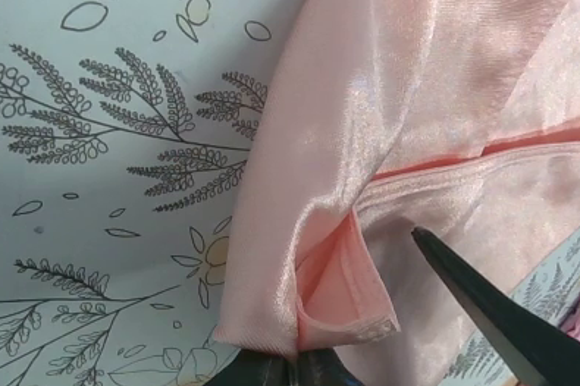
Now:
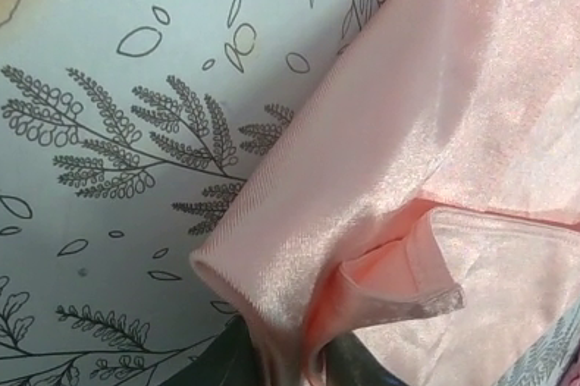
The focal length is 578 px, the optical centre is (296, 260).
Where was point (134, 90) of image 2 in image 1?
[81, 62]
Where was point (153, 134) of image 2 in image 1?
[103, 103]
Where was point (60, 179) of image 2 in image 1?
[11, 147]
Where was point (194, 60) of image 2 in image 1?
[144, 32]
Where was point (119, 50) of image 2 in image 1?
[63, 25]
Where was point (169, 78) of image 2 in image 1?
[118, 50]
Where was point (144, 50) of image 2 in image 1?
[90, 24]
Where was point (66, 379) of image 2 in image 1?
[29, 322]
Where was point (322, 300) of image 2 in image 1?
moved
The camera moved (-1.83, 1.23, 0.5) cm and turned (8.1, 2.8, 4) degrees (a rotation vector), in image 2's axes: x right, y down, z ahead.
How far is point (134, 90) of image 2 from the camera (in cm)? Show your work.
In image 1: (81, 62)
Lens distortion: small
Without the rotation = (81, 62) rotated by (-8.1, -2.8, -4) degrees = (46, 163)
Shift in x = 46 - 134 = -88 px
Pixels from centre = 46 - 296 = -250 px
Depth = (focal length · move right - pixels from centre · move ahead) / shift = (578 · (-1.83) - (-250) · 0.5) / (-88) = (-1057.74 - (-125)) / (-88) = -932.74 / (-88) = 10.6 cm
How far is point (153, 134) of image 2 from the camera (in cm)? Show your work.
In image 1: (103, 103)
Lens distortion: small
Without the rotation = (103, 103) rotated by (-8.1, -2.8, -4) degrees = (69, 201)
Shift in x = 69 - 153 = -84 px
Pixels from centre = 69 - 296 = -227 px
Depth = (focal length · move right - pixels from centre · move ahead) / shift = (578 · (-1.83) - (-227) · 0.5) / (-84) = (-1057.74 - (-113.5)) / (-84) = -944.24 / (-84) = 11.2 cm
